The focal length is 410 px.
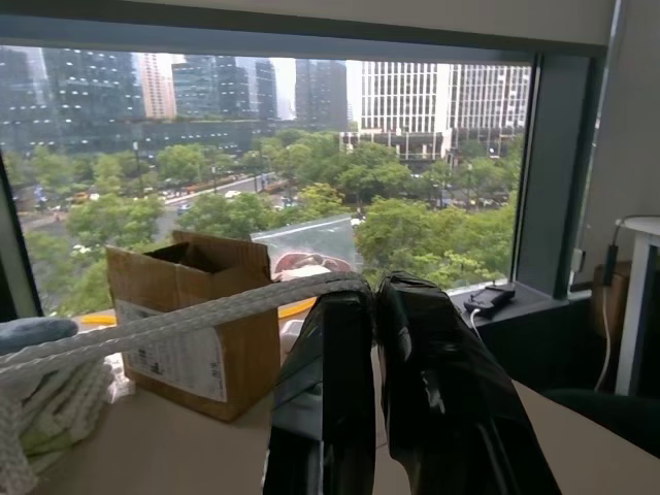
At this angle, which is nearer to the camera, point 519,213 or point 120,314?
point 120,314

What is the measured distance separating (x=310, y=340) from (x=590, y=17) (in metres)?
1.050

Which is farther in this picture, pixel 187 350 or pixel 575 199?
pixel 575 199

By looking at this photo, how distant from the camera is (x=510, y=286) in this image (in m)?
1.199

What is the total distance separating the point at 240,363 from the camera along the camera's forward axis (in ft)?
1.181

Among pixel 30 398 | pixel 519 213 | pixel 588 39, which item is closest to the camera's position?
pixel 30 398

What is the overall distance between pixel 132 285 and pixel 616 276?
1.115 m

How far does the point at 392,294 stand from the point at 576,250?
3.936 feet

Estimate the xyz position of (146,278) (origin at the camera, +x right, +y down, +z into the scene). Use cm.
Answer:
(-16.5, 2.7, 37.2)

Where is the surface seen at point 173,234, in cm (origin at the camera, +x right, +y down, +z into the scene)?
(-16.7, -1.6, 44.3)

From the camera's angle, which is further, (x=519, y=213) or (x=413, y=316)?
(x=519, y=213)

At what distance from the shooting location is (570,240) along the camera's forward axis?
108.1 centimetres

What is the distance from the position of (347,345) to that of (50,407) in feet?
1.157

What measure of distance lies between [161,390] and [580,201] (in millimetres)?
1078

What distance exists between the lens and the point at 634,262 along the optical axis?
3.159 feet

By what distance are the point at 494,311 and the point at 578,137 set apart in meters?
0.475

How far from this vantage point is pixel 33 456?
1.034 feet

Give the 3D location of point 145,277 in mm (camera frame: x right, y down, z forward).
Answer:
(-166, 26, 372)

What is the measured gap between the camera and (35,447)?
1.028 ft

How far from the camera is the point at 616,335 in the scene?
3.427 ft

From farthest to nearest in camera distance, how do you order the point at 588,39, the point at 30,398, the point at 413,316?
the point at 588,39 > the point at 30,398 > the point at 413,316

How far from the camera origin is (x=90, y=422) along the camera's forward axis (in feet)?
1.132

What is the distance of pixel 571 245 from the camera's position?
108.6cm
